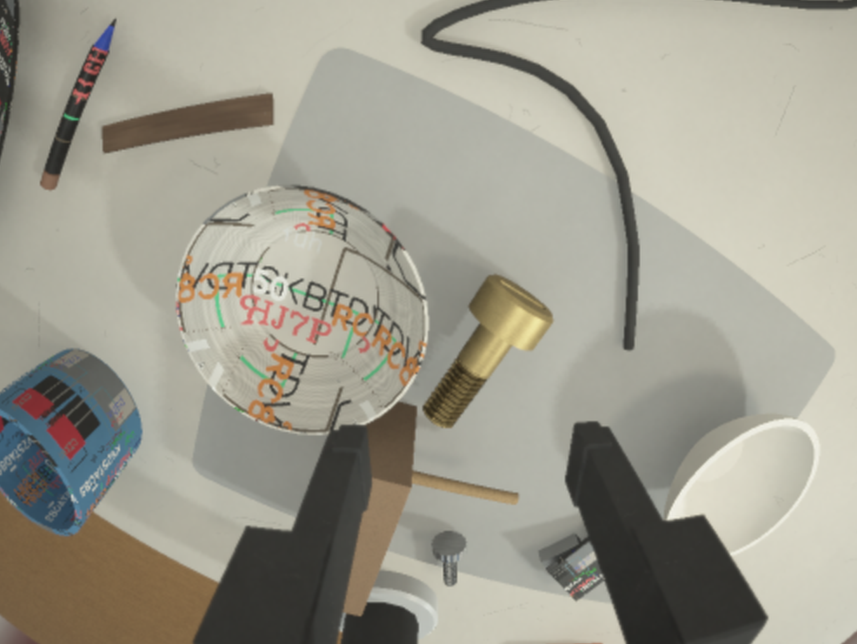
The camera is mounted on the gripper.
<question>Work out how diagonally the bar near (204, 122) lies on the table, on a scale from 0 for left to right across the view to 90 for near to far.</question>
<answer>roughly 1 deg</answer>
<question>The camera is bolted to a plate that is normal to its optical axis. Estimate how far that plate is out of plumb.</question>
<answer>roughly 68 deg</answer>
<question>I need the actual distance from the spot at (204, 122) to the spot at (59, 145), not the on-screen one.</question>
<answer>roughly 3.9 inches</answer>
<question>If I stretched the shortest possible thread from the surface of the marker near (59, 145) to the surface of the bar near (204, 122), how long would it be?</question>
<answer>roughly 0.7 inches</answer>
